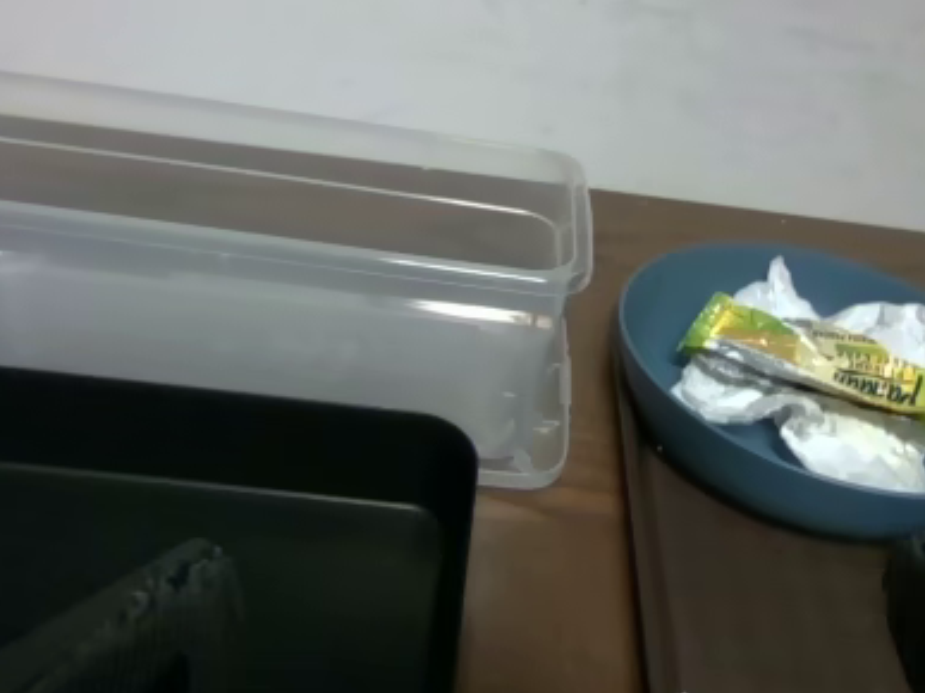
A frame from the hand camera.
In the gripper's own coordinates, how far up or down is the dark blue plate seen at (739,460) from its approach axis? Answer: Move the gripper 12.3cm down.
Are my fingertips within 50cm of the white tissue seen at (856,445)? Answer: yes
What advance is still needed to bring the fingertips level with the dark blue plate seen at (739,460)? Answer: 18.3cm forward.
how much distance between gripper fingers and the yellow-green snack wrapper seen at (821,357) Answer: Around 33.3cm, I'd say.
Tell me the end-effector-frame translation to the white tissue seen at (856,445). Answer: The gripper should go 13.9cm right, 14.6cm down and 22.4cm forward.
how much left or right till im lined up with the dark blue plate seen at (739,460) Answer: Roughly 7.3cm right.
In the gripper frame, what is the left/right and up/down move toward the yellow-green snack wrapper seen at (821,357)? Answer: Move 13.5cm right and 12.8cm down.
